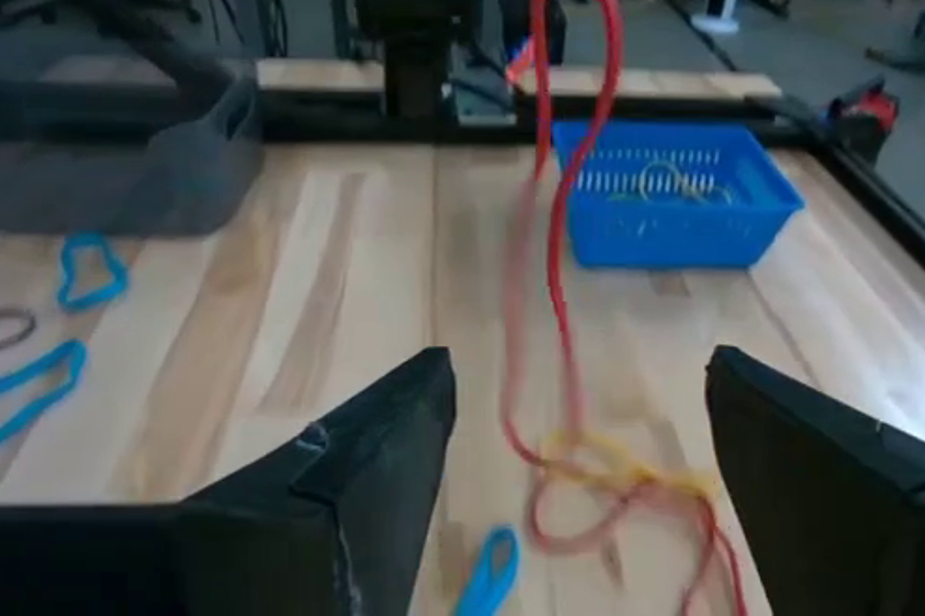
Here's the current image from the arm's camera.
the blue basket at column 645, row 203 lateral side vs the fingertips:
right
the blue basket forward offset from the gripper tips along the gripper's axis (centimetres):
27.0
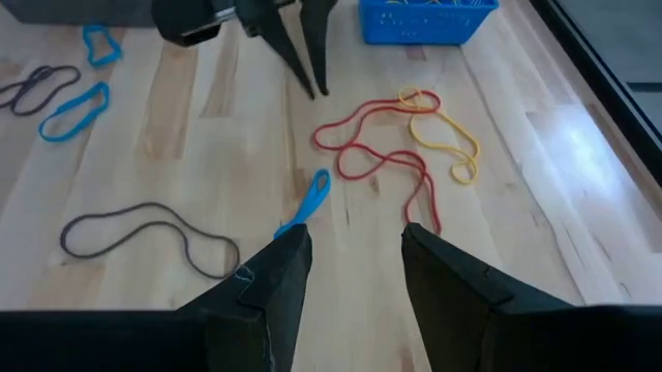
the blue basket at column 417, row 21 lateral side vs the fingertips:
right
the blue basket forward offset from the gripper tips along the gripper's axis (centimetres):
31.8
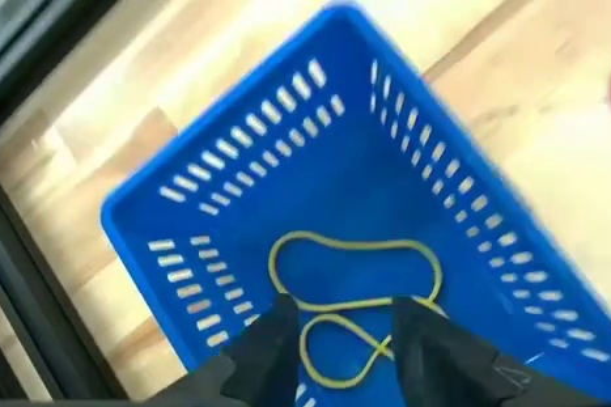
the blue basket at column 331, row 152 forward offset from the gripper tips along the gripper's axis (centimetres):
8.8
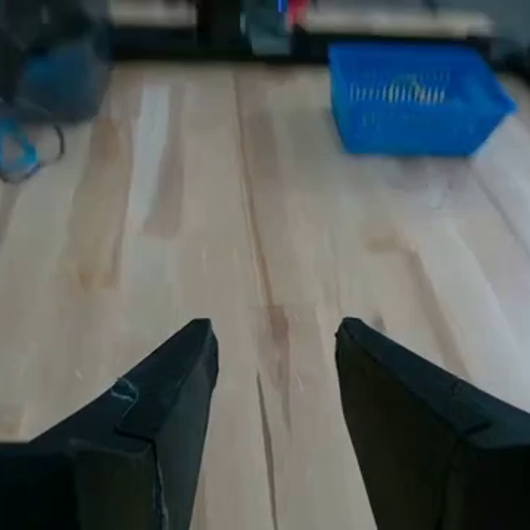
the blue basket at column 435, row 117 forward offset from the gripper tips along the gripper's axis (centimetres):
33.3
